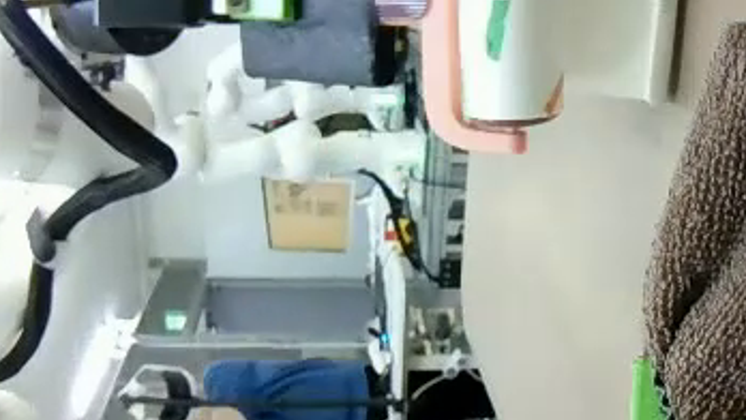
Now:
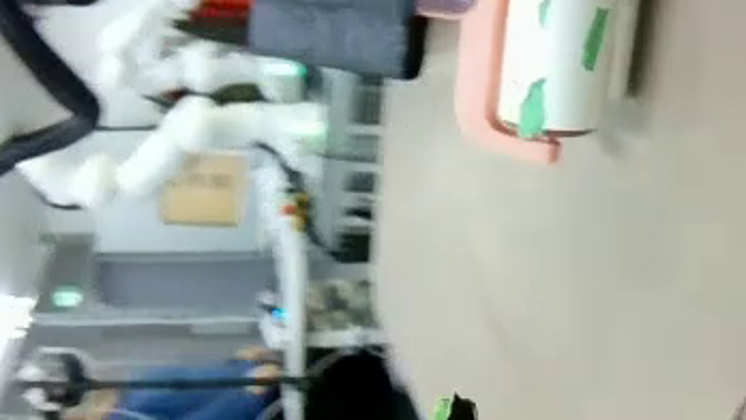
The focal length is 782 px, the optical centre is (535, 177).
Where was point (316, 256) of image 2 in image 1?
[419, 281]
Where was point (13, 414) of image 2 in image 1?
out of view
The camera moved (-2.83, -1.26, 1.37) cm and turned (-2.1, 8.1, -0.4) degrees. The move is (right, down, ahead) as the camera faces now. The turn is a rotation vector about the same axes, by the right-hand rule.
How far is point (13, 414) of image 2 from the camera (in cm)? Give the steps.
Same point in image 1: out of view, so can't triangulate
Depth by eye ≈ 340.2 cm
